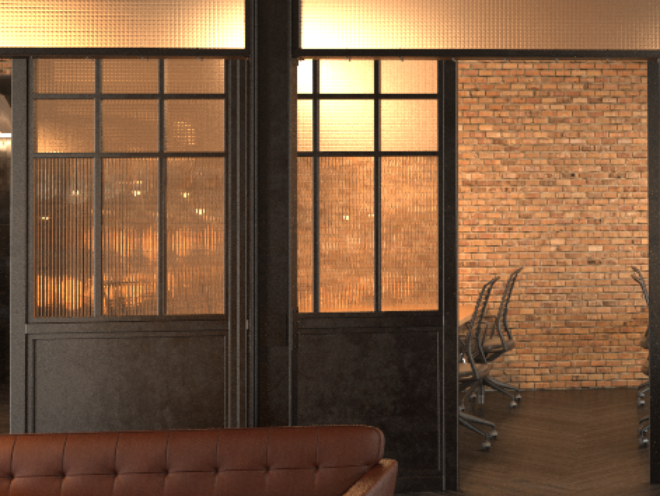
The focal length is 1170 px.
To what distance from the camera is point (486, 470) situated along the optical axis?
22.2 ft

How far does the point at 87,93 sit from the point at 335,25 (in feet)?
6.00

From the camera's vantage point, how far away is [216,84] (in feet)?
21.6

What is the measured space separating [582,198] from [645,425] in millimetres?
2548

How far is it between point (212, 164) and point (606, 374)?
14.7 ft

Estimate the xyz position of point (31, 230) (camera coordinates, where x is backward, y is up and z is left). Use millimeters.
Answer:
(-6800, 99, 1409)

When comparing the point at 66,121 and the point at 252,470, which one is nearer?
the point at 252,470

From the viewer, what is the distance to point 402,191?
637cm

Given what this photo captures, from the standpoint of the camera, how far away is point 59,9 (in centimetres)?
563

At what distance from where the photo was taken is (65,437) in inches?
193

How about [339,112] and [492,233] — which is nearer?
[339,112]

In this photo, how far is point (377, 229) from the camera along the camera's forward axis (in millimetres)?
6381

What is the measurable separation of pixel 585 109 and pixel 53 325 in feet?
15.6

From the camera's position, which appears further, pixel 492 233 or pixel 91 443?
pixel 492 233

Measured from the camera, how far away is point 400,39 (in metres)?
5.29

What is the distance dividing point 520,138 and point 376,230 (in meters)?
3.84

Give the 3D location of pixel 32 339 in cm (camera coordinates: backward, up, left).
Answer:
(-682, -46, 140)

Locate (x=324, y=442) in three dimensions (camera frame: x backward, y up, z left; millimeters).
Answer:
(-4663, -724, 2)

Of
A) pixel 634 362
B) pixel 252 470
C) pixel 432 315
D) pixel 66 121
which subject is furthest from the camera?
pixel 634 362

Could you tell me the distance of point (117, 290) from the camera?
672 cm

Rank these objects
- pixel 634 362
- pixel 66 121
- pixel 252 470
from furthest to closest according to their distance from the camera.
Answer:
pixel 634 362, pixel 66 121, pixel 252 470

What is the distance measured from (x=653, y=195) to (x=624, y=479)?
1.55 meters

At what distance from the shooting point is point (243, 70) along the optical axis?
6525mm
